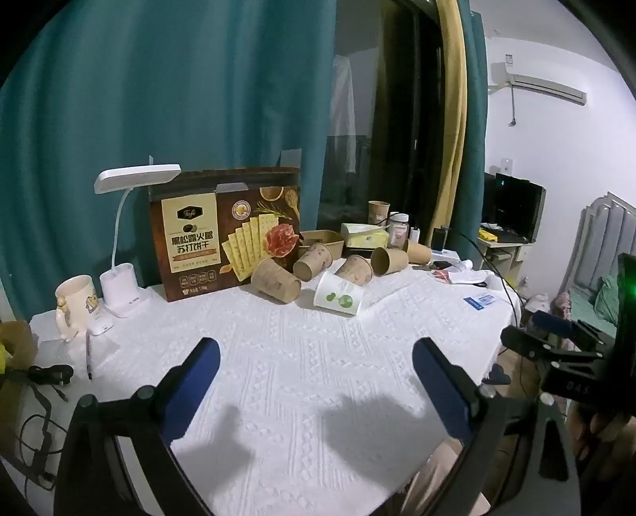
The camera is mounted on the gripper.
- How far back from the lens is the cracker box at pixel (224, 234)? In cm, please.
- I'd say 48.3 centimeters.
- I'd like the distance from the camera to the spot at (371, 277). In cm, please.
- Around 55.0 centimeters.
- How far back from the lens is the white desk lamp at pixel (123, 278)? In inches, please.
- Estimated at 15.8 inches.
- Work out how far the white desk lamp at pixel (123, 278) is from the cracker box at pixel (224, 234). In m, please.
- Looks like 0.250 meters.
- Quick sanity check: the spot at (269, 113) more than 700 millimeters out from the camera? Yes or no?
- no
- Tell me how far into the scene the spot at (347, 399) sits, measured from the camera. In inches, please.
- About 11.4 inches.
